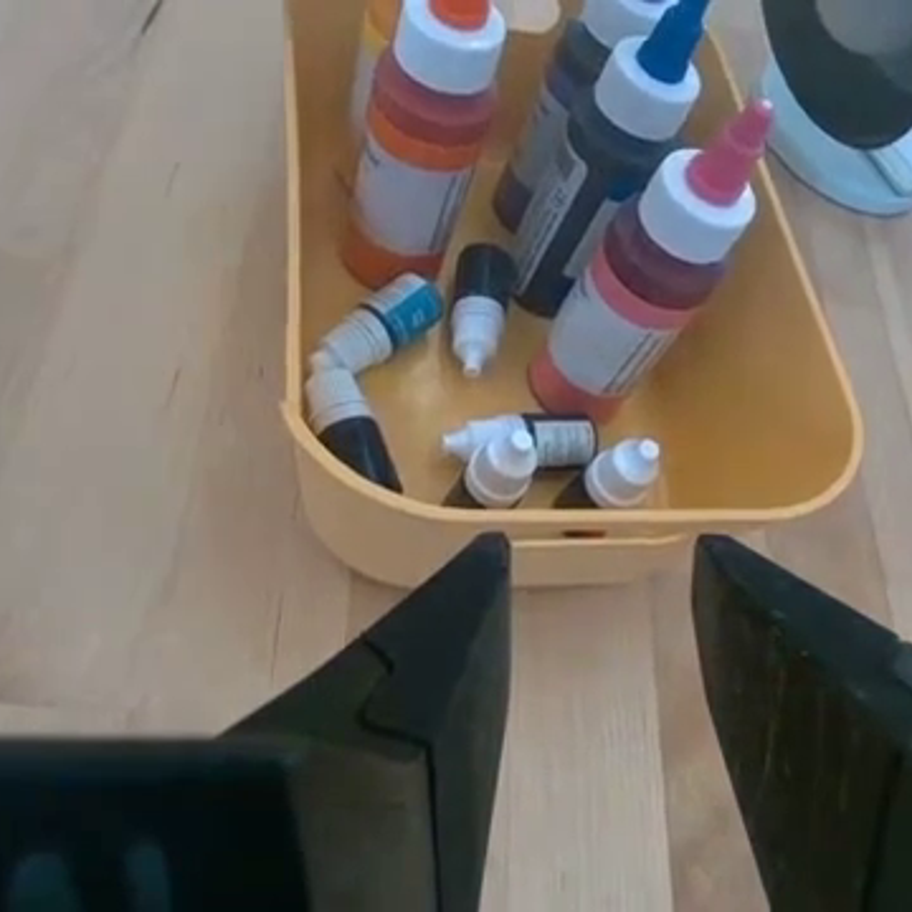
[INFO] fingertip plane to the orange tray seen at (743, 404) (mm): 148
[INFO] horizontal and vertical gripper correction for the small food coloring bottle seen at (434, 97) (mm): 34 to the left, 68 up
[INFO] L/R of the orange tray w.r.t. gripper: right
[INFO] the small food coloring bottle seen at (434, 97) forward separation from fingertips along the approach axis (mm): 139
